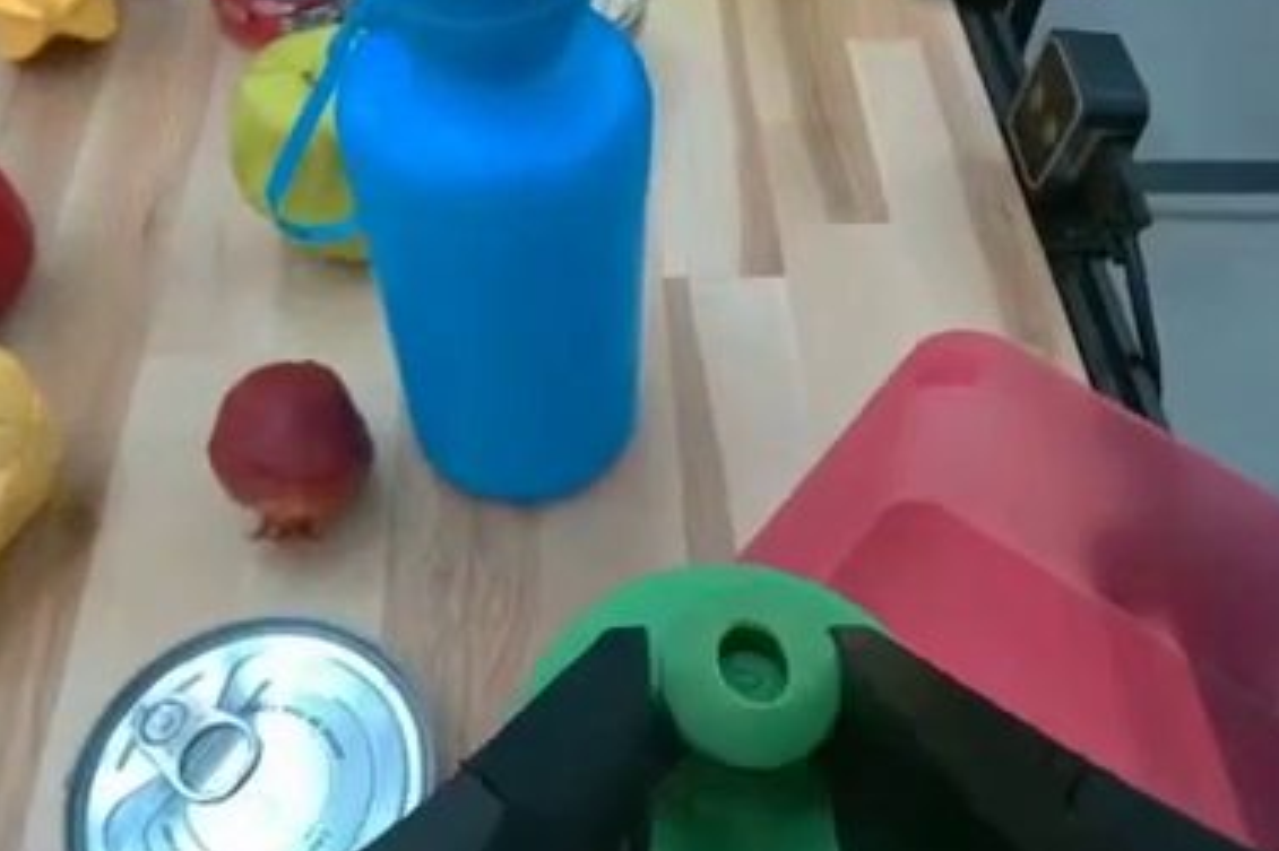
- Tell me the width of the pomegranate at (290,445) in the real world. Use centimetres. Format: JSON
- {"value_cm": 4.2}
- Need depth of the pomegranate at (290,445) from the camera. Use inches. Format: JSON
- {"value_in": 12.1}
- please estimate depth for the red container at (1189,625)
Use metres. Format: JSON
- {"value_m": 0.314}
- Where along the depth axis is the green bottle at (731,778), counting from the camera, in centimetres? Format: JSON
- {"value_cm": 10.2}
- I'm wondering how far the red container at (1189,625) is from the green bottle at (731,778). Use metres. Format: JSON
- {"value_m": 0.259}
